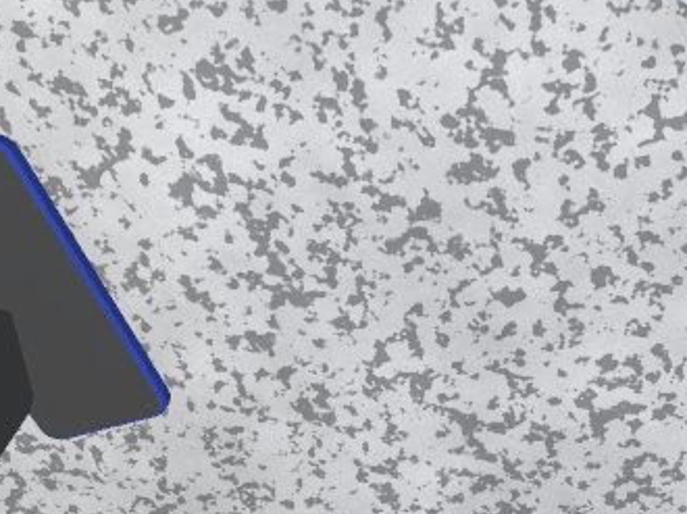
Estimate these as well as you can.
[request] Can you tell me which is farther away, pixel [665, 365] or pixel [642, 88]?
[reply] pixel [665, 365]
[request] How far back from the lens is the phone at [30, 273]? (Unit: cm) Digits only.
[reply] 38.9
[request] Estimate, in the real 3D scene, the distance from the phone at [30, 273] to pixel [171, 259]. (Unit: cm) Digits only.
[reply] 6.1
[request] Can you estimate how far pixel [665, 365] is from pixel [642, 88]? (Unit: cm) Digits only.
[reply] 12.3
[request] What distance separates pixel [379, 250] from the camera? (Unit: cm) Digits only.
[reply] 35.4
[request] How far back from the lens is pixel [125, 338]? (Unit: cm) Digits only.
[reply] 39.7
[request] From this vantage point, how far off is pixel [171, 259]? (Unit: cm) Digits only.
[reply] 38.0
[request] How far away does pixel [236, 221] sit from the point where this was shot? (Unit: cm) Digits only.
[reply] 36.3
